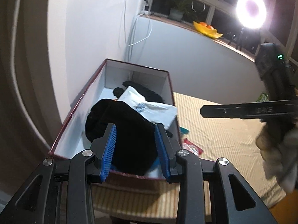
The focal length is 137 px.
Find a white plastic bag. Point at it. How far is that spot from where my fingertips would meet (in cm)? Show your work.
Where the fingertips would meet: pixel (135, 127), depth: about 13.1 cm
White plastic bag: pixel (149, 108), depth: about 24.9 cm
Ahead = object depth - fingertip depth = 24.9 - 13.1 = 11.8 cm
Right of the fingertips: about 2.5 cm
Down from the fingertips: about -0.4 cm
Distance = sqrt(ahead^2 + right^2 + down^2) = sqrt(11.8^2 + 2.5^2 + (-0.4)^2) = 12.1 cm
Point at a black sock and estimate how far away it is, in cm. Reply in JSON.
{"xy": [125, 128], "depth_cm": 21.7}
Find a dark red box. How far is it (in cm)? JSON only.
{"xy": [78, 105], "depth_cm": 22.0}
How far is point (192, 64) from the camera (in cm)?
75.9
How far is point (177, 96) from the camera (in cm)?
46.6
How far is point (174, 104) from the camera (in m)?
0.279
